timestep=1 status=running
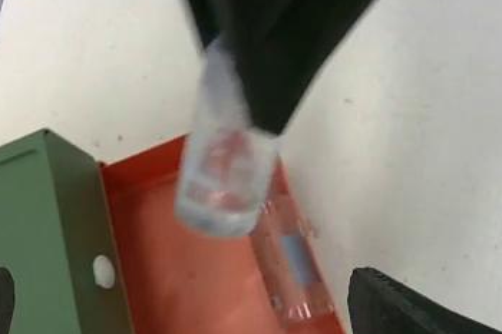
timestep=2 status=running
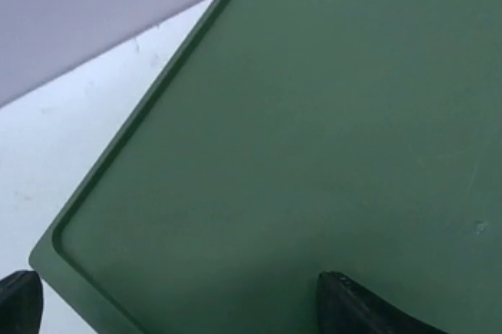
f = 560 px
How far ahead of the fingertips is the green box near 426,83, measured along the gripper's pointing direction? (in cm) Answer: 4.3
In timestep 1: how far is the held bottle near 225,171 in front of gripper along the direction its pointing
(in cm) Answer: 6.3
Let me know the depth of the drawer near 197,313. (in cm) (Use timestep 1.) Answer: 44.9
